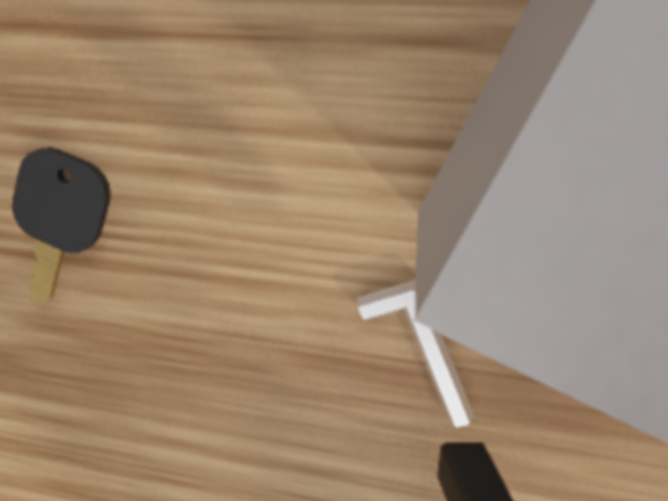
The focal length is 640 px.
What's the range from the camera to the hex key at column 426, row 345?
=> The depth is 156 mm.
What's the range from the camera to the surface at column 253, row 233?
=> The depth is 158 mm.
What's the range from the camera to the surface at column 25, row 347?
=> The depth is 179 mm.
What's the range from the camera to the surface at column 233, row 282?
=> The depth is 163 mm.
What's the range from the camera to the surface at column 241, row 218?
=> The depth is 157 mm.
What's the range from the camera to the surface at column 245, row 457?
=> The depth is 180 mm.
